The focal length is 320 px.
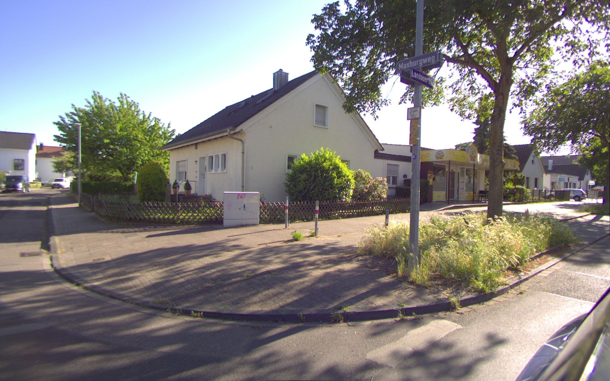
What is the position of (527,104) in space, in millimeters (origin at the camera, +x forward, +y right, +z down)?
(11139, 8017, -2800)

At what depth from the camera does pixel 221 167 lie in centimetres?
1506

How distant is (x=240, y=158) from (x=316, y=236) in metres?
6.46

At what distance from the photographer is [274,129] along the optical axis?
46.1 feet

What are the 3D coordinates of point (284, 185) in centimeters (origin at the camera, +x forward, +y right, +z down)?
(1442, -75, -6)

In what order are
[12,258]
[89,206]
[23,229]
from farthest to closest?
[89,206] → [23,229] → [12,258]

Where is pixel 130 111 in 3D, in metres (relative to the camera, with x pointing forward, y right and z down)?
(23.02, -12.48, -5.29)

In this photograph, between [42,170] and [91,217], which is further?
[42,170]

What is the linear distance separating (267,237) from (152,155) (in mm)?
21186

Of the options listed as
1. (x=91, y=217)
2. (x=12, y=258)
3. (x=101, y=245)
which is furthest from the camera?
(x=91, y=217)

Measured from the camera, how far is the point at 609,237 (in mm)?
10240

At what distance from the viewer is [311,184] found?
12.6 meters

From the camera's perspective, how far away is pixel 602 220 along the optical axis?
15204 mm

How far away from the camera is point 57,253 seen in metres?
7.13

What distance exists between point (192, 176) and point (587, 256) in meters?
17.0

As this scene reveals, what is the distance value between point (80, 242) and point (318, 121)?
11.2m

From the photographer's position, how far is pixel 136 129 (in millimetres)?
24056

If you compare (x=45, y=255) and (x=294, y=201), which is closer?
(x=45, y=255)

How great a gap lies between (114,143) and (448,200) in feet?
87.0

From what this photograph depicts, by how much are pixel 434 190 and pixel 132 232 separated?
18.5 metres

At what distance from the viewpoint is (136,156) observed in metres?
23.3

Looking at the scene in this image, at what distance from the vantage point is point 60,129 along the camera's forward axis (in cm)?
2117

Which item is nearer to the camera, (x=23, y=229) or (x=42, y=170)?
(x=23, y=229)
